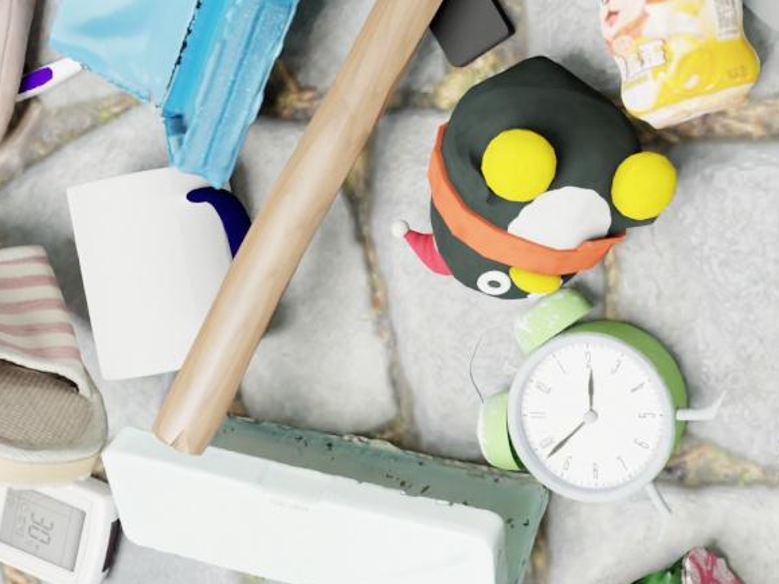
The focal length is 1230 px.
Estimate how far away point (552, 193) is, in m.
0.514
